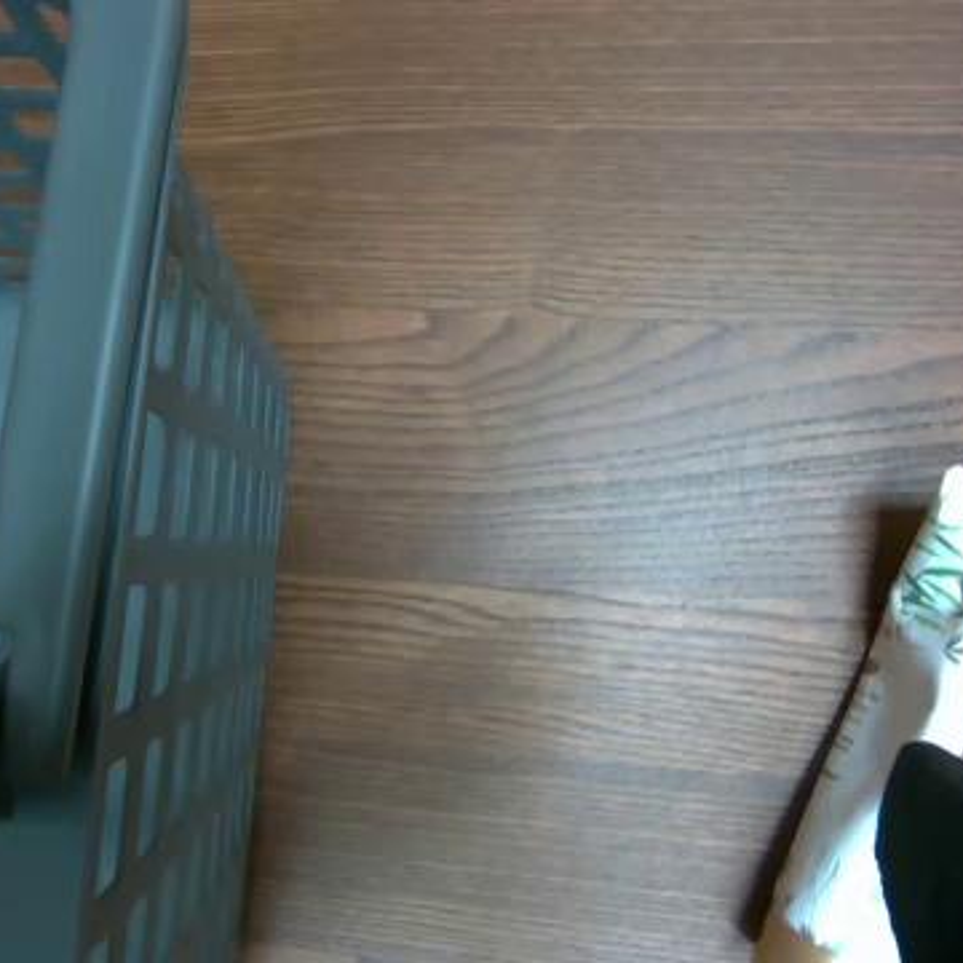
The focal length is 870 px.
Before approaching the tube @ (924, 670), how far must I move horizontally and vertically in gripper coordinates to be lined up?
right: 7.8 in and down: 5.4 in
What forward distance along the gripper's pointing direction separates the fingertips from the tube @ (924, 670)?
7.7 in
